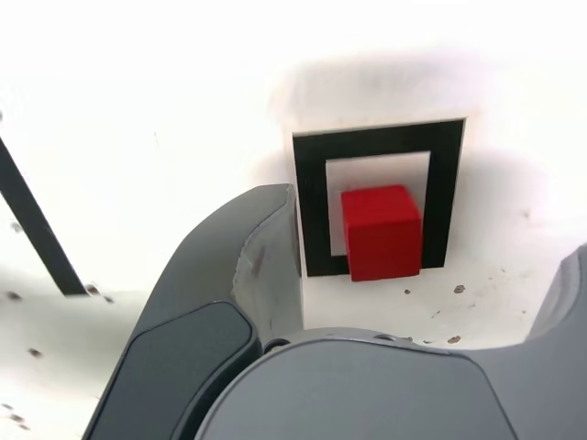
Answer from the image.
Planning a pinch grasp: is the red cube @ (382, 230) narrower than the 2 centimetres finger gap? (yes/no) No.
